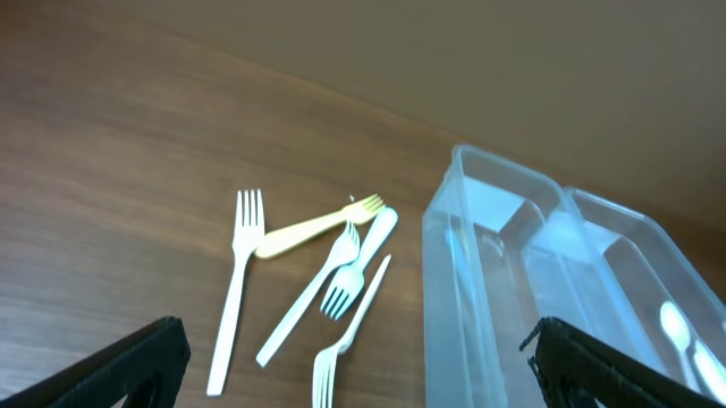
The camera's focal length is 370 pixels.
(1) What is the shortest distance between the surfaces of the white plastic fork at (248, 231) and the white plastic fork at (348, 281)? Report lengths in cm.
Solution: 6.1
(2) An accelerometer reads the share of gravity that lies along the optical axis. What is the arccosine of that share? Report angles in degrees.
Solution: 51
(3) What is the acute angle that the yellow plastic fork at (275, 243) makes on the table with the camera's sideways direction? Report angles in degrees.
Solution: 44
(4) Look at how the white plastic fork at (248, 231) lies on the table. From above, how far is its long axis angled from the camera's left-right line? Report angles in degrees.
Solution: 82
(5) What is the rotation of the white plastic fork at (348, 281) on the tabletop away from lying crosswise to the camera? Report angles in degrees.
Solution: 66
